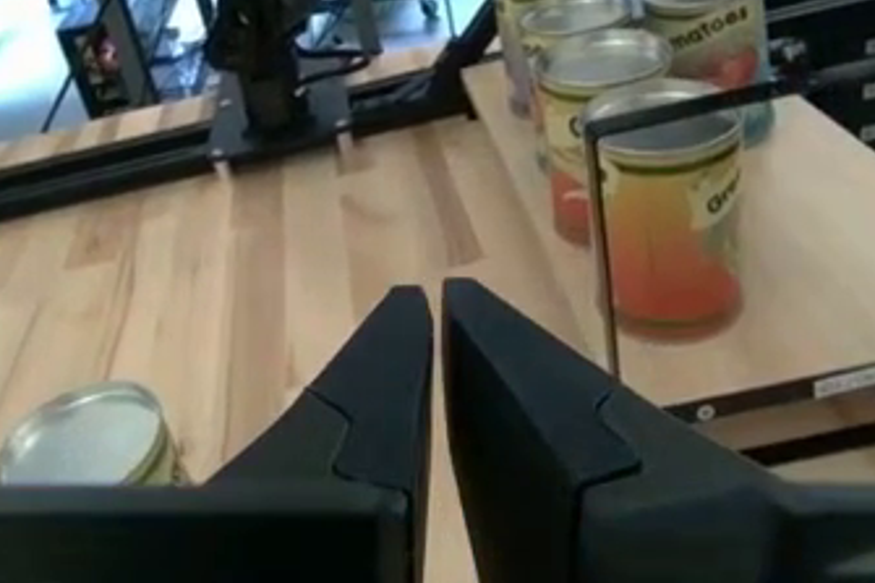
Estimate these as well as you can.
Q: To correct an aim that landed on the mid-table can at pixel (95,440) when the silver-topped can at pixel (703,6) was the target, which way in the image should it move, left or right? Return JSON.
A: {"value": "right"}
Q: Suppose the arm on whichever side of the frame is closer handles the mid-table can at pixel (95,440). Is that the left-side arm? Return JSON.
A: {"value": "yes"}
